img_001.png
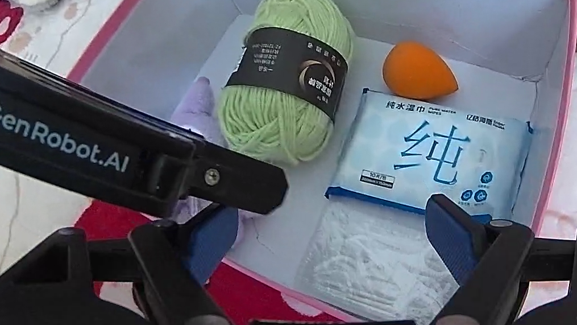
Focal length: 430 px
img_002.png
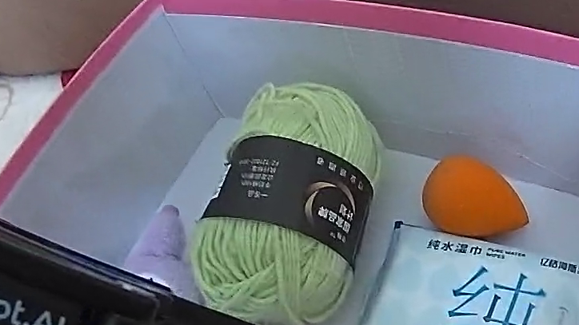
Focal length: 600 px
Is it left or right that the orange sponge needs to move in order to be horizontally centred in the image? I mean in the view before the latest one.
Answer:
left
